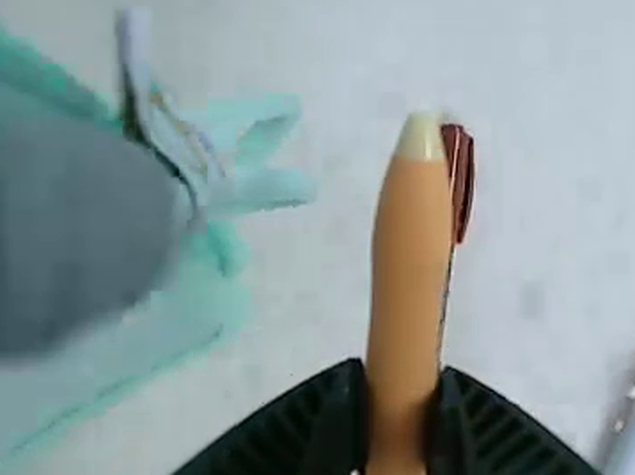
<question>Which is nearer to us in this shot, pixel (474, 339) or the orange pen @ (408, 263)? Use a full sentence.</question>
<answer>In the depth comparison of pixel (474, 339) and the orange pen @ (408, 263), the closer one is the orange pen @ (408, 263).</answer>
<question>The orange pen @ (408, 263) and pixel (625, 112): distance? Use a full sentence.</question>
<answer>A string stretched from the orange pen @ (408, 263) to pixel (625, 112) would measure 0.179m.</answer>
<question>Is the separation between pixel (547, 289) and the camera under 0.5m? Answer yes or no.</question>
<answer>yes</answer>
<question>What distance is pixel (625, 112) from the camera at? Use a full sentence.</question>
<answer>The camera depth at pixel (625, 112) is 0.269m.</answer>
